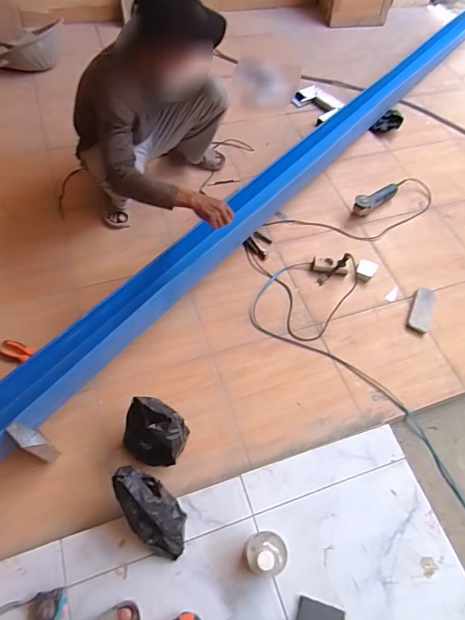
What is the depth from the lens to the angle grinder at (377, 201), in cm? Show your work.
Opposite edges: (352, 208), (397, 191)
Actual size across the line of sight ≈ 20.7 cm
Size in the image = √((397 - 352)² + (208 - 191)²) = 48 px
Focal length ≈ 410 px
Depth = focal length × actual size / size in the image = 410 × 20.7 / 48 = 176.8 cm
